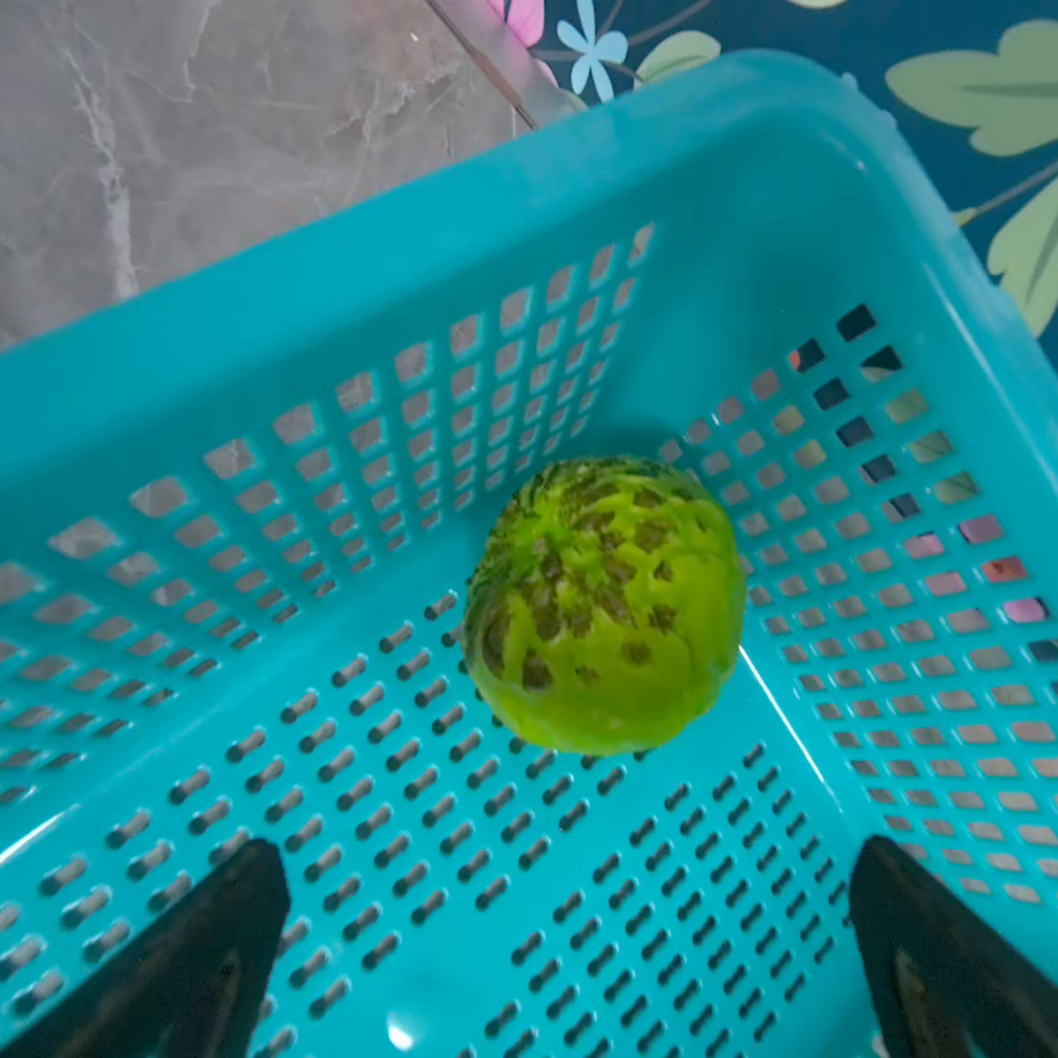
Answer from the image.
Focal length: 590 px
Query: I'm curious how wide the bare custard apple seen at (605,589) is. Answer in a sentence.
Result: It measures about 65 millimetres.
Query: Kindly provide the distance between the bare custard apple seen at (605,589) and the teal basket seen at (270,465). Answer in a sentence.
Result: My estimate is 67 millimetres.
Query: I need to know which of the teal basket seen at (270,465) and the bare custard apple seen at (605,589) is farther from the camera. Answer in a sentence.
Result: The bare custard apple is the farther one.
